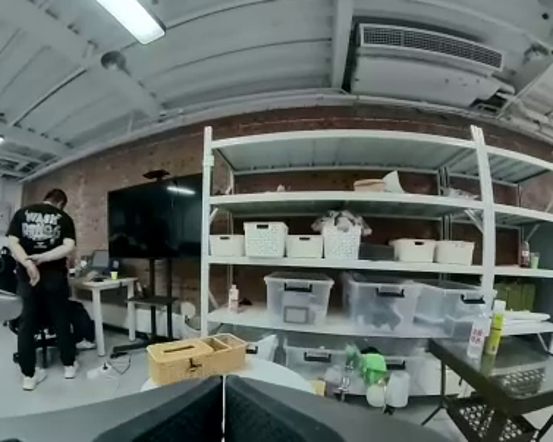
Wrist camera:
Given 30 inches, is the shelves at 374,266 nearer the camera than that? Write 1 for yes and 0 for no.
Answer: 0
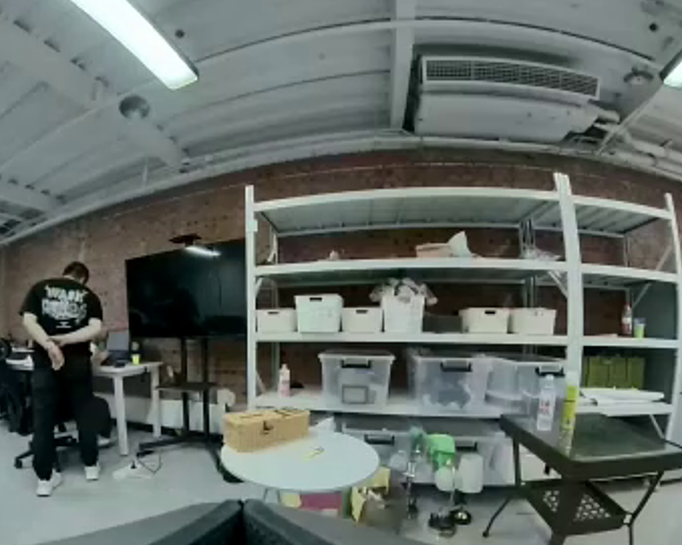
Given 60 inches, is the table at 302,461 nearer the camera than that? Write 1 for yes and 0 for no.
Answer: 1
